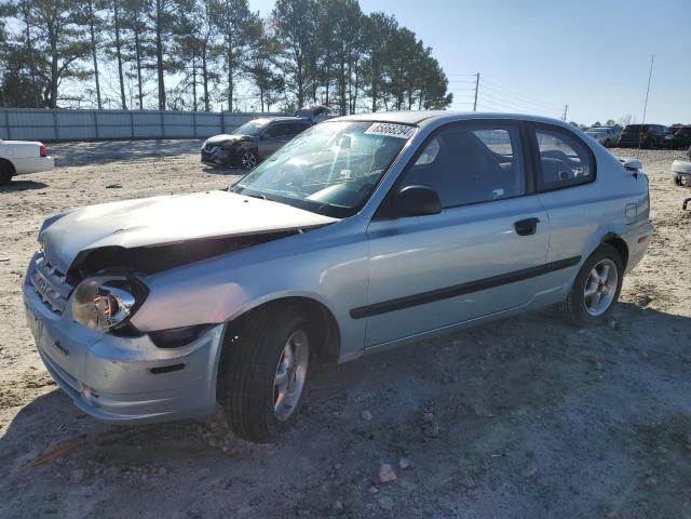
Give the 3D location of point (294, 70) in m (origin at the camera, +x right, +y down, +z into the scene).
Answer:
(-4.21, -15.45, 45.53)

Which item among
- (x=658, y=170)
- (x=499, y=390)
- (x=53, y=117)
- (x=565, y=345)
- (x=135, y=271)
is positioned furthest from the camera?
(x=53, y=117)

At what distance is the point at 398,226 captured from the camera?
315 centimetres

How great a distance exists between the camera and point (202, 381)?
2.52 meters

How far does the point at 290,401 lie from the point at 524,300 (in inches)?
73.7

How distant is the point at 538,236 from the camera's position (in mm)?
3848

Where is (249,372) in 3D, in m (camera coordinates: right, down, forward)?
(-0.46, 0.54, 2.64)

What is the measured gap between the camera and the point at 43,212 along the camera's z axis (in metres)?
9.20

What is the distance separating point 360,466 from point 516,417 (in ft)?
3.45

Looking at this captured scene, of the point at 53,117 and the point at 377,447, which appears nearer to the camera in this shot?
the point at 377,447

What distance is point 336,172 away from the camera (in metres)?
3.55

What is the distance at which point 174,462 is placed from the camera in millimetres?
2746

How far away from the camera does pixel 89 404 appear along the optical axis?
252cm

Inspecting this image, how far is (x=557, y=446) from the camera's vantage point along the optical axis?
9.82 feet

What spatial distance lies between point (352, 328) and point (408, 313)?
0.40 m

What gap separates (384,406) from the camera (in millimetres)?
3328

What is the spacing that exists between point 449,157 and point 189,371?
2.15m

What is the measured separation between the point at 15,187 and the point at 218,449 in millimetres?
11724

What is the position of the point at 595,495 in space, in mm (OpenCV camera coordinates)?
(1175, 1109, 2609)

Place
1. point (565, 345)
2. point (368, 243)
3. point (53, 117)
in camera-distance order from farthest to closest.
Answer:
1. point (53, 117)
2. point (565, 345)
3. point (368, 243)

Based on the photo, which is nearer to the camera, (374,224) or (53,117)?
(374,224)

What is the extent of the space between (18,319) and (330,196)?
290cm

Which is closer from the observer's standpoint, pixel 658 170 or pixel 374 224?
pixel 374 224
